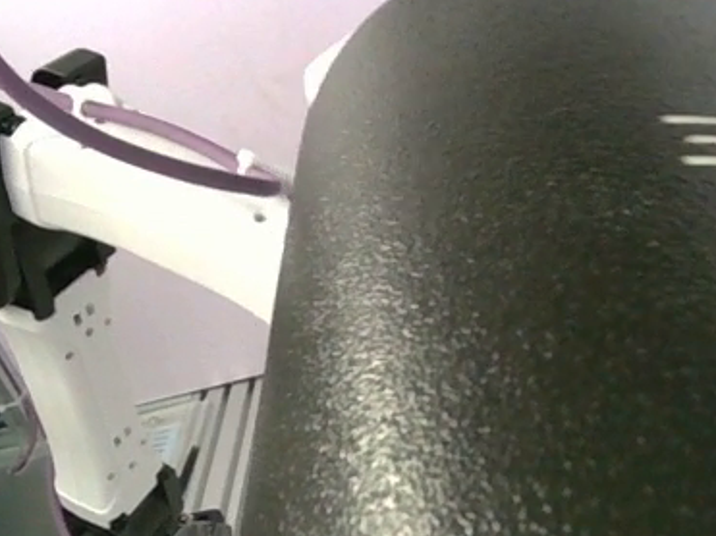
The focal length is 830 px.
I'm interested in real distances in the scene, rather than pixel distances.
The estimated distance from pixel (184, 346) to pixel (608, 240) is 877mm.
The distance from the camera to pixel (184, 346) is 920mm.
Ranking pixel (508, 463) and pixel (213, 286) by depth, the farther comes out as pixel (213, 286).
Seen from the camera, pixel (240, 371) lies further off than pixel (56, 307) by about 479mm.
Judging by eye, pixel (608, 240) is 76mm from the camera.
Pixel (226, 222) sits 336mm from the camera.
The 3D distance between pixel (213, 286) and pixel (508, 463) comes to 306mm.
